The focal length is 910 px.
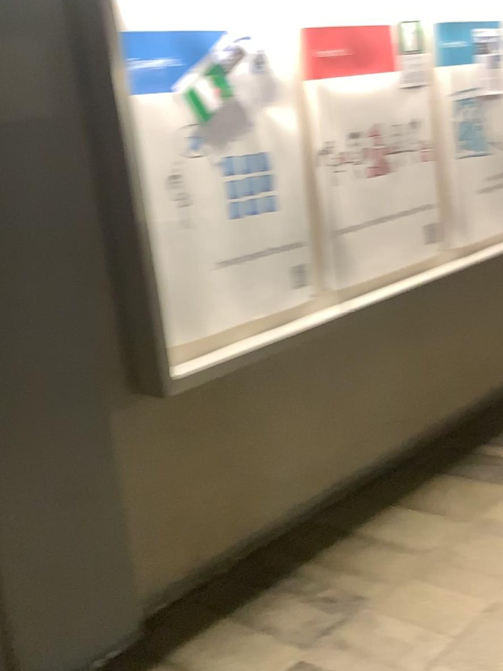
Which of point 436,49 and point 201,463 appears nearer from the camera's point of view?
point 201,463

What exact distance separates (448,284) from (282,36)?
1393mm

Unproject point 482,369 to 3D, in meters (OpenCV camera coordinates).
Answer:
(1.08, 0.16, 4.29)

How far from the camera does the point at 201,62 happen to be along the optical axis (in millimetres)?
2720

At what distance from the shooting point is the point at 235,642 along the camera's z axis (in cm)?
276

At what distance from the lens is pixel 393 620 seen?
9.12 ft

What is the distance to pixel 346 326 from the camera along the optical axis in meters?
3.57

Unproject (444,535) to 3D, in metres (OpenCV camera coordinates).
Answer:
(0.68, 0.71, 3.27)

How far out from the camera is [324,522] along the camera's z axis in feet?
11.3

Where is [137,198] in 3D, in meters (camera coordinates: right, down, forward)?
(-0.33, -0.40, 2.65)

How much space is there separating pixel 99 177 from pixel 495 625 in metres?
1.73

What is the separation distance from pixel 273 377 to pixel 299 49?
46.1 inches

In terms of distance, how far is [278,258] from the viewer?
329 centimetres

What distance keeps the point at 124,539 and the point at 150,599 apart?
0.97 ft

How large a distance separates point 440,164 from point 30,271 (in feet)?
6.84

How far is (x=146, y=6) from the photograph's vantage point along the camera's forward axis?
2.81 metres

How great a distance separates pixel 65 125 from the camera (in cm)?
244

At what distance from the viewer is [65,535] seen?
265cm

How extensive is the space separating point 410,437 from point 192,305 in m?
1.35
